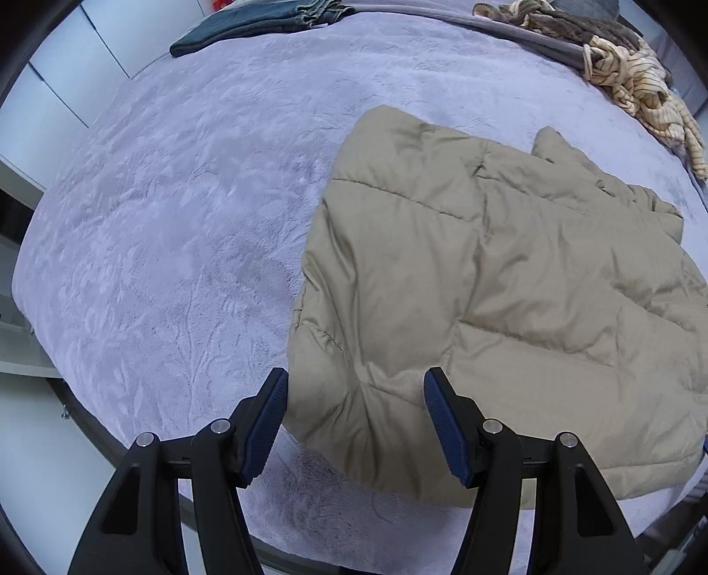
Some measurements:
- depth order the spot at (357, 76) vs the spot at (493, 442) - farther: the spot at (357, 76)
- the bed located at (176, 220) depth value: 0.230 m
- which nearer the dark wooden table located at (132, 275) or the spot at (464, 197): not in the image
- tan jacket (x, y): (486, 288)
